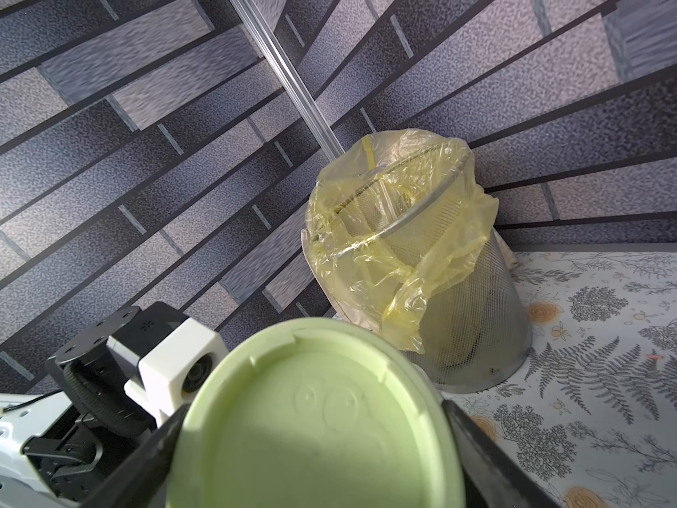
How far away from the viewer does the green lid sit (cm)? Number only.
8.7
